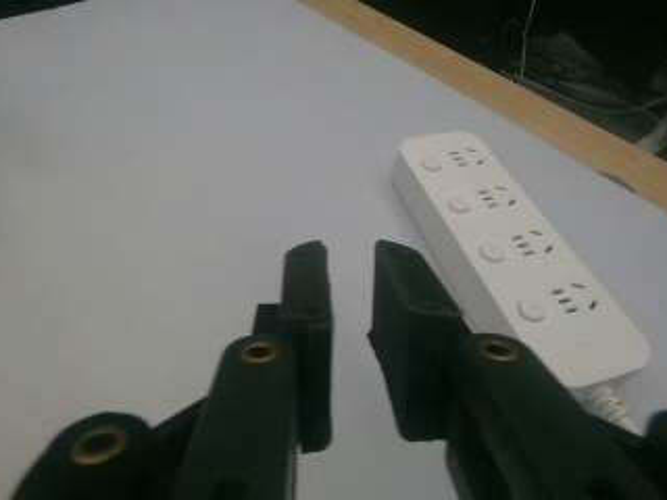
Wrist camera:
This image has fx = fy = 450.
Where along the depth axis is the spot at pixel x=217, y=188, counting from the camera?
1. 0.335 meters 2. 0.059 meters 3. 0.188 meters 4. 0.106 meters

1.

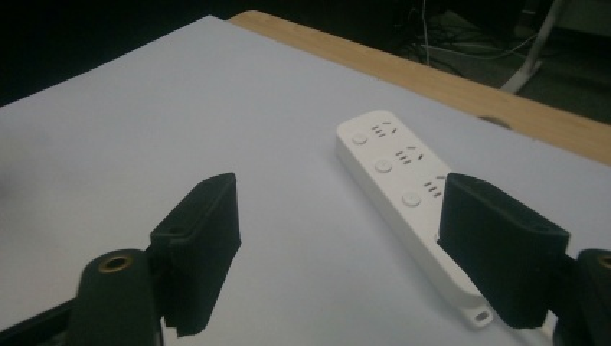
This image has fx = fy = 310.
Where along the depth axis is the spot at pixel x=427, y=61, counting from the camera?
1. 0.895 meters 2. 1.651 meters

2.

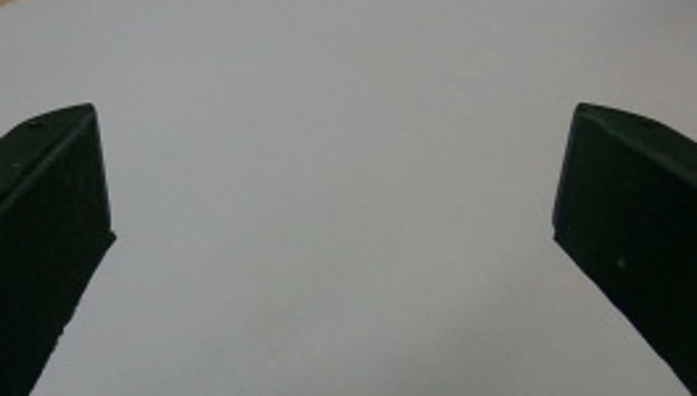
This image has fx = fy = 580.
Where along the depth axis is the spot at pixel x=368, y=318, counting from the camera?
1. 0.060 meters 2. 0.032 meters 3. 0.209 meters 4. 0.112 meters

3.

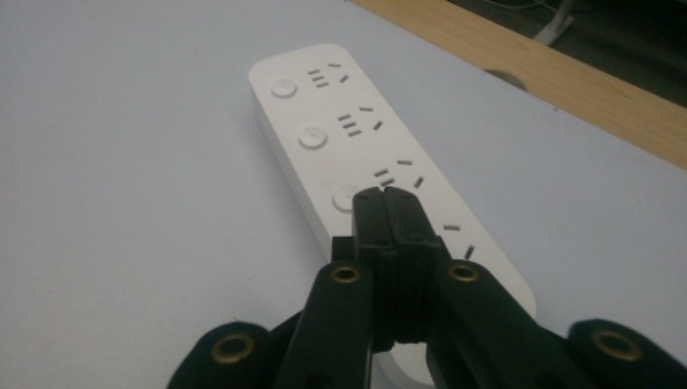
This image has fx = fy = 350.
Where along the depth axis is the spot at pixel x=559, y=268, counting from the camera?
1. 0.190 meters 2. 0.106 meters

1.

